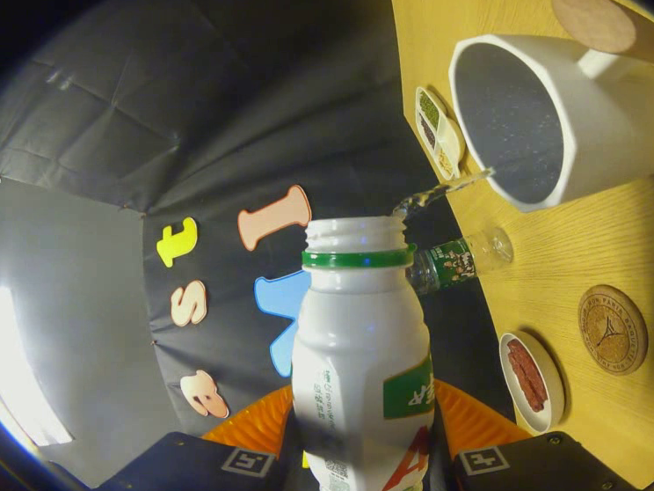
From the camera's point of view, is the white plastic bottle near 364,362 or the green label near 462,261 farther away?
The green label
the round cork coaster near 612,329 further than 30 centimetres from cam
Reply YES or NO.
NO
Along the viewing direction, how far away is the surface at 275,423?
About 9 centimetres
Which sits further from the lens, the surface at 581,195 or the surface at 517,176?
The surface at 517,176
